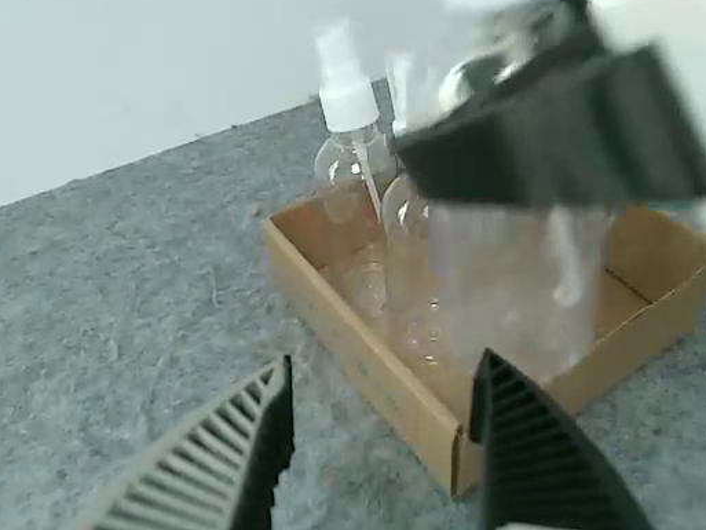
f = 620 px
distance between point 236,354 and the cardboard box @ 362,355: 77 mm
distance between point 6,142 and point 81,277: 139 mm
distance between point 113,405 and point 161,79: 248 mm
distance between point 659,348 and point 48,215: 339 mm
